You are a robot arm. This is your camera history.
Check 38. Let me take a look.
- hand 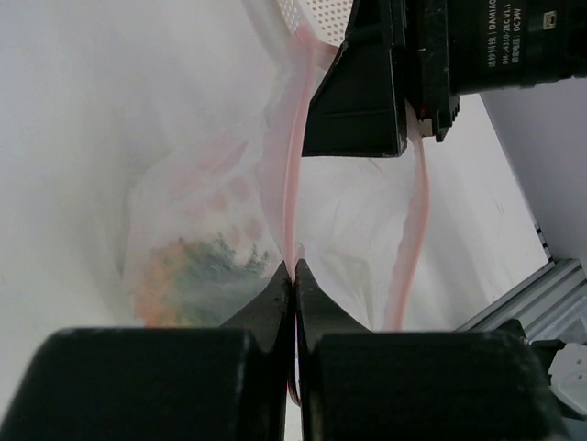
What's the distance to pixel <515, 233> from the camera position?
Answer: 0.630 meters
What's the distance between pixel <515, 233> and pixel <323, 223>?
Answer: 0.380 meters
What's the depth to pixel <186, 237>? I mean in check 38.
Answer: 0.415 meters
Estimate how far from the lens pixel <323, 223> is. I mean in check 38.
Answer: 0.490 meters
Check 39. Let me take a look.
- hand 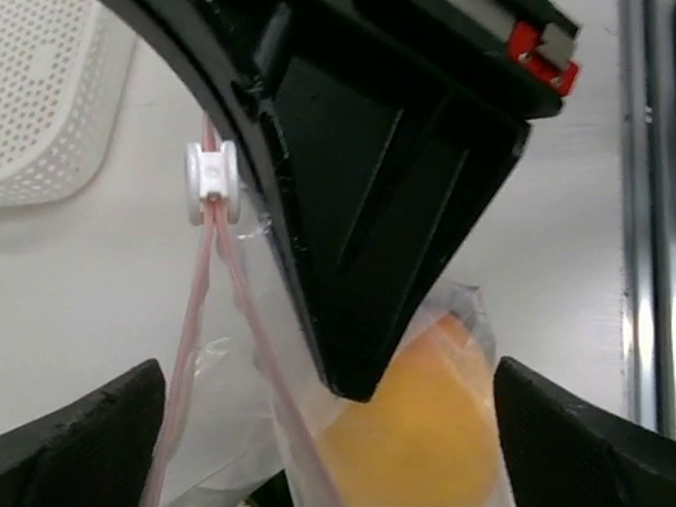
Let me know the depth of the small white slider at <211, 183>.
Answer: 0.137 meters
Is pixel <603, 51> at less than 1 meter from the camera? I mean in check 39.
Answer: yes
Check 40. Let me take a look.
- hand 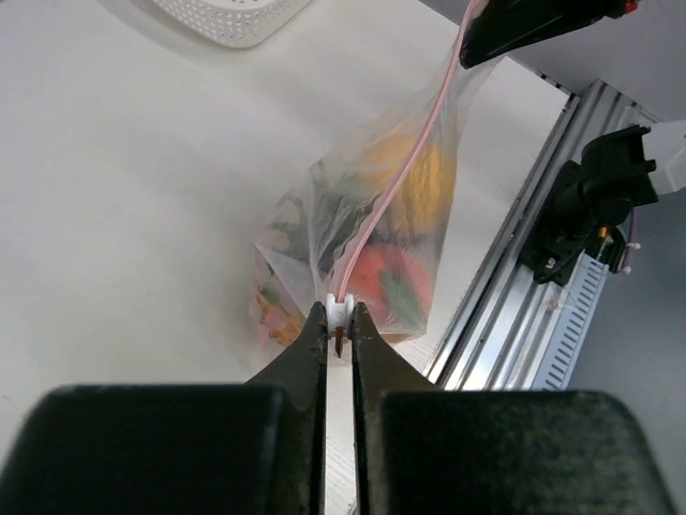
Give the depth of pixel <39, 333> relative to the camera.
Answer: 0.390 meters
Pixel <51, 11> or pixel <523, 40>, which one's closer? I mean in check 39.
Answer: pixel <523, 40>
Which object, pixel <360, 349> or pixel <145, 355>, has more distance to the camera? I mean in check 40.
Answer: pixel <145, 355>
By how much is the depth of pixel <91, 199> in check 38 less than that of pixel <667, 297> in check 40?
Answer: 0.178 meters
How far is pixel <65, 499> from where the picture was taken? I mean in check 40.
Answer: 0.029 meters
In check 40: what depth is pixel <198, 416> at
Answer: 0.033 meters
